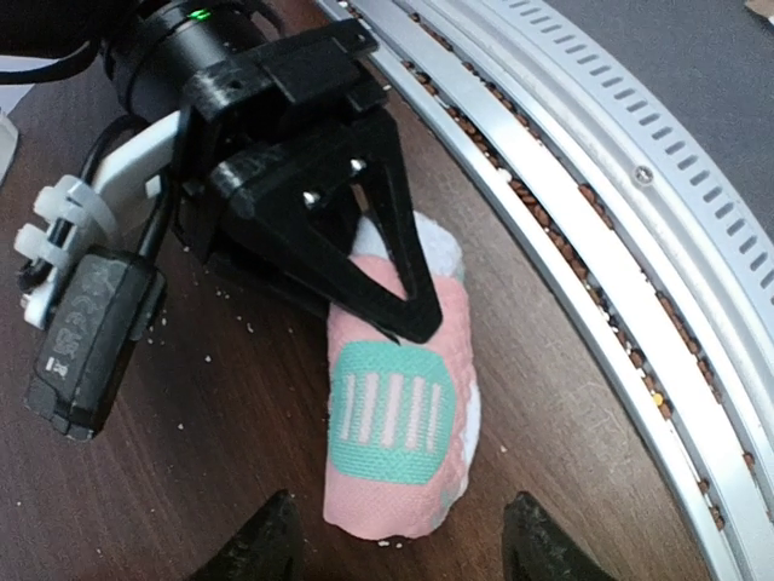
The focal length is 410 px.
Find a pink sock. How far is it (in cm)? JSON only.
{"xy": [406, 398], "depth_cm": 12.7}
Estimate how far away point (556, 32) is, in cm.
21.1
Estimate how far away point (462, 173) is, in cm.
20.4
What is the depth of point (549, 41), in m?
0.209
